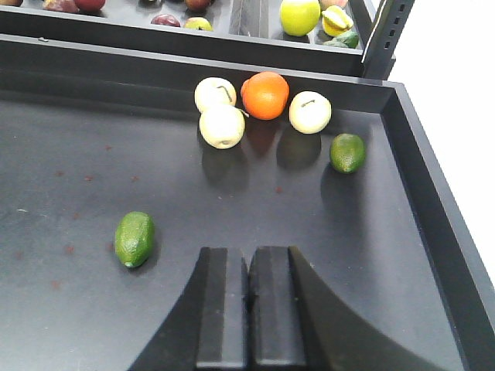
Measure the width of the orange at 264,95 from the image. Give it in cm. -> 9.1
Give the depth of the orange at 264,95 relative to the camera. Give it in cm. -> 71.8
